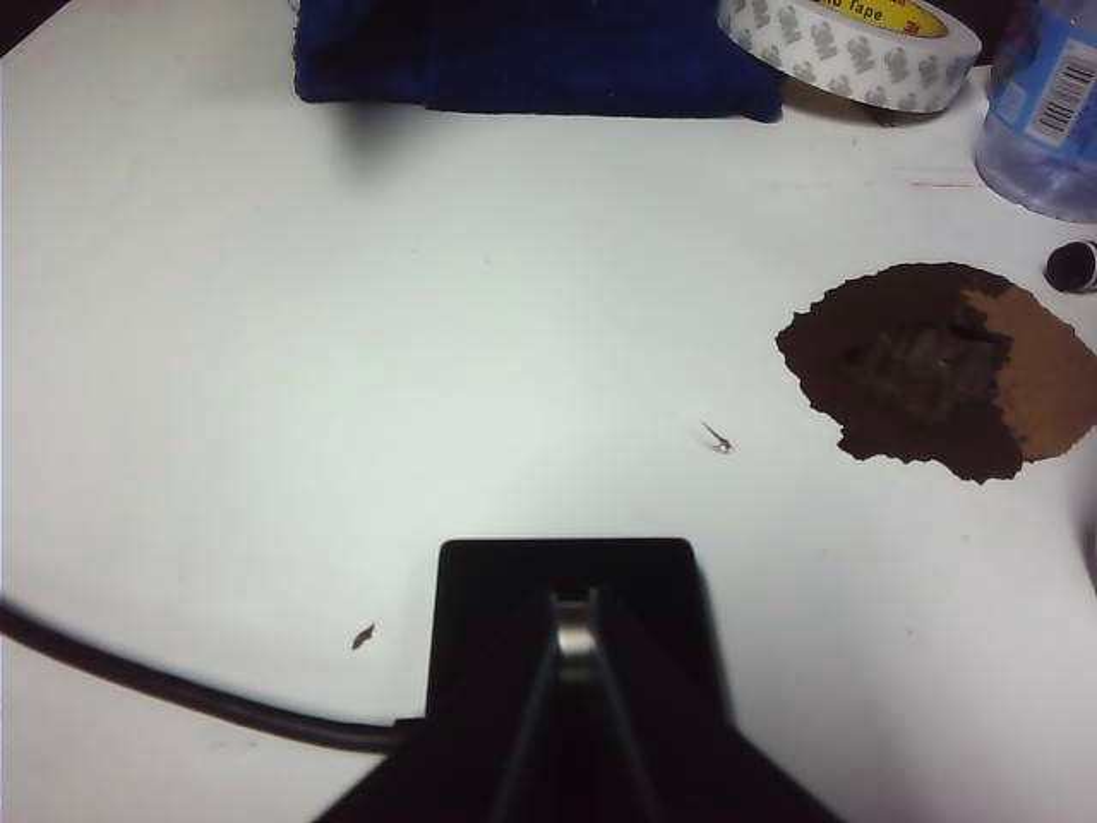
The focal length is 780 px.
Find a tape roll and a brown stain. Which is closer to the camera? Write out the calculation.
Tape roll: at (849, 48), depth ~ 32.8 cm
Brown stain: at (943, 386), depth ~ 23.3 cm
Comparison: 23.3 < 32.8
Closer: brown stain
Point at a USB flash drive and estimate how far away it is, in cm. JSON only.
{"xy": [578, 640], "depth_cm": 8.7}
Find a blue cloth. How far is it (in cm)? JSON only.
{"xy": [533, 59], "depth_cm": 34.9}
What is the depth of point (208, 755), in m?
0.151
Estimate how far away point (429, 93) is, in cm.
33.9
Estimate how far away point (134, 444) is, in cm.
20.7
